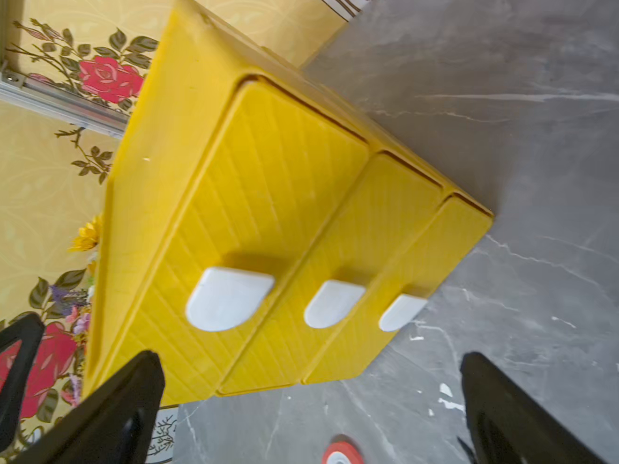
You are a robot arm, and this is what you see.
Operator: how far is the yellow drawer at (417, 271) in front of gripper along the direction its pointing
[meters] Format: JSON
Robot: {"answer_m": 0.117}
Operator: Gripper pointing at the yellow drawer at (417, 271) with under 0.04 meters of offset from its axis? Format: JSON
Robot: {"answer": false}
